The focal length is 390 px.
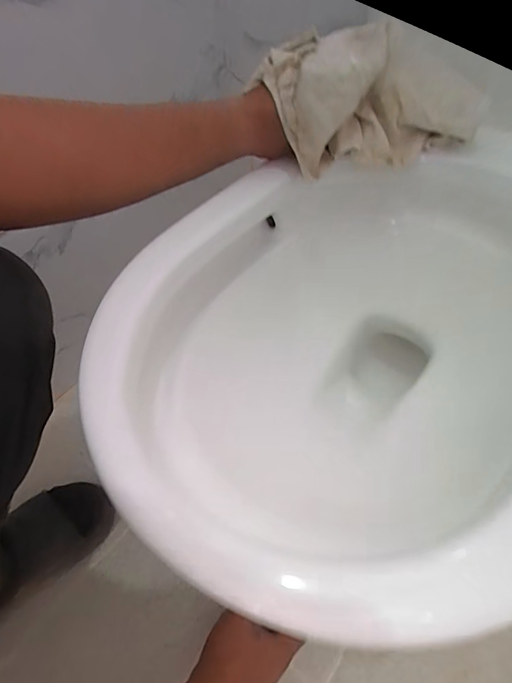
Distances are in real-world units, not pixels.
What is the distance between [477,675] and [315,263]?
0.471m

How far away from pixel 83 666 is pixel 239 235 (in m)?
0.525

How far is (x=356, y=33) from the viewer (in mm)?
327

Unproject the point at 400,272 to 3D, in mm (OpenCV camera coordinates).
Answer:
(160, -76, 432)

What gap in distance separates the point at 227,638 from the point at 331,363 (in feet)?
0.998

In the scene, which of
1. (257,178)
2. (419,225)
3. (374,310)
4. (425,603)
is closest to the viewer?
(425,603)

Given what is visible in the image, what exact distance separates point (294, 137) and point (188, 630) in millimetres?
549

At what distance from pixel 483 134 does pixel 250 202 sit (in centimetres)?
20.7

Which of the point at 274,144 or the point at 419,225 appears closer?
the point at 274,144

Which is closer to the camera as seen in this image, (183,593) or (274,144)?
(274,144)

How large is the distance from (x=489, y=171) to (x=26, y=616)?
28.23 inches

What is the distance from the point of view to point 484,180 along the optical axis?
0.360 meters

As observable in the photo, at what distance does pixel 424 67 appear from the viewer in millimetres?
321

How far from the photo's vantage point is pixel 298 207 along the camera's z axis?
381mm

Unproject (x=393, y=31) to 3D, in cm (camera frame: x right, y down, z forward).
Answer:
(11.0, -24.9, 31.4)

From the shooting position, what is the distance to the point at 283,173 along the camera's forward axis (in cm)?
36.3

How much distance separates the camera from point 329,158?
1.178 ft

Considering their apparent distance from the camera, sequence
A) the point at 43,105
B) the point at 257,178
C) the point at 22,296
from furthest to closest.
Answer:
the point at 257,178, the point at 22,296, the point at 43,105

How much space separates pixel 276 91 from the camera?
0.318m

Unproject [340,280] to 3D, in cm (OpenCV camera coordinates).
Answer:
(9.6, -6.9, 44.1)

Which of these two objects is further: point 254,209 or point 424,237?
point 424,237

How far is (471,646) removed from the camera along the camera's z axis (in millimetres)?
425

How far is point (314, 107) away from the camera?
12.51 inches
